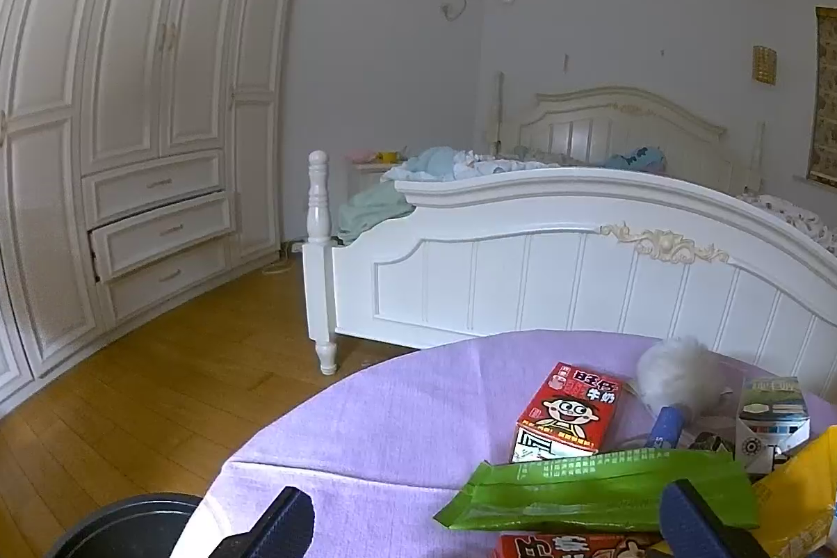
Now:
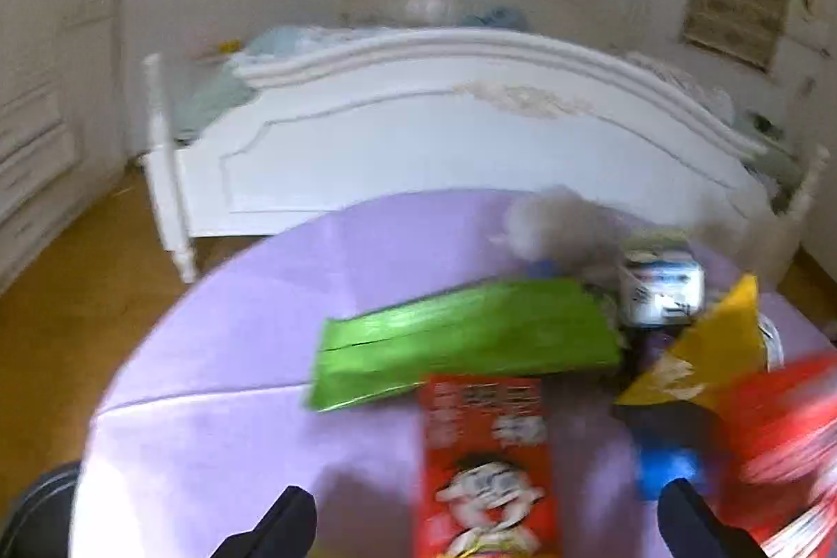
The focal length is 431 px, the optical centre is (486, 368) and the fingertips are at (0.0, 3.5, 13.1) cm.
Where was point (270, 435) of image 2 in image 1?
[393, 526]
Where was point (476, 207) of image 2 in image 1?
[611, 352]
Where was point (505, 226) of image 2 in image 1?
[636, 373]
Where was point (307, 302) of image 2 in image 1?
[443, 417]
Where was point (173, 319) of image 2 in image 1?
[310, 403]
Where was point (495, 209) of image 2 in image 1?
[628, 356]
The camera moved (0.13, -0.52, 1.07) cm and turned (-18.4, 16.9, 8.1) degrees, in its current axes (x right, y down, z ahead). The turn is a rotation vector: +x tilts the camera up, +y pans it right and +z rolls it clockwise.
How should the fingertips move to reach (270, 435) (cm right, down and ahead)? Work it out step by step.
In image 1: (393, 526)
Lens distortion: too large to triangulate
Estimated depth: about 14.3 cm
Right of the camera: about -8.0 cm
Down from the camera: about 2.5 cm
Offset = (right, down, depth) - fingertips = (-8.0, 2.5, 14.3) - (0.0, 3.5, 13.1) = (-8.0, -1.0, 1.2) cm
Between the fingers? no
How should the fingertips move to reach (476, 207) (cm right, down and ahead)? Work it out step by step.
In image 1: (611, 352)
Lens distortion: small
Corrected for the turn = (611, 352) rotated by (18.4, -16.9, -8.1) degrees = (470, 200)
Disparity in y = 200 - 207 = -7 px, too small to triangulate
Estimated depth: about 29.2 cm
Right of the camera: about -0.7 cm
Down from the camera: about -11.5 cm
Offset = (right, down, depth) - fingertips = (-0.7, -11.5, 29.2) - (0.0, 3.5, 13.1) = (-0.7, -15.0, 16.1) cm
Between the fingers? no
